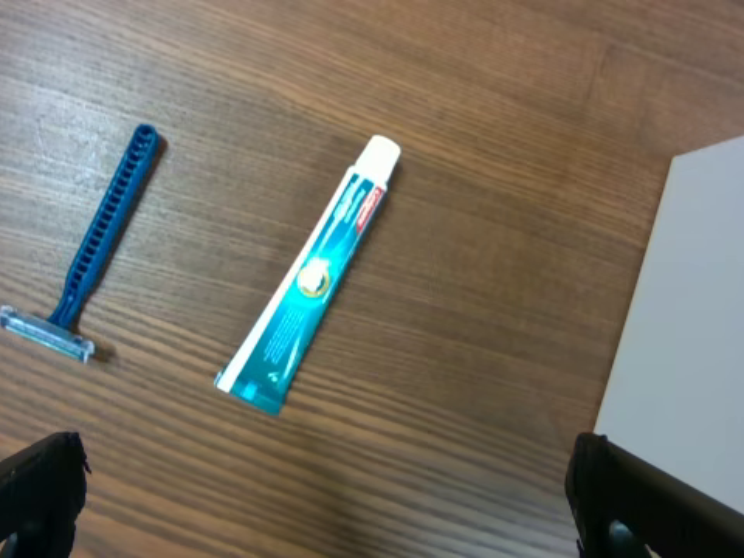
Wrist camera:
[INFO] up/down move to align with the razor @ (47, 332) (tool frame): down by 5 centimeters
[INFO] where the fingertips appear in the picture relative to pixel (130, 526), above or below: above
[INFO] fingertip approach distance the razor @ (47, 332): 12 centimeters
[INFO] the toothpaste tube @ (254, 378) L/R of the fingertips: left
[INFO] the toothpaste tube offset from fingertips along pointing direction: 13 centimeters
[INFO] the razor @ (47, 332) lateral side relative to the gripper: left
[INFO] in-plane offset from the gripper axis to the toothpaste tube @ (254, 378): left by 4 centimeters and down by 8 centimeters
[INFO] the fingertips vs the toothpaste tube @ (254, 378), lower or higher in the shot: lower
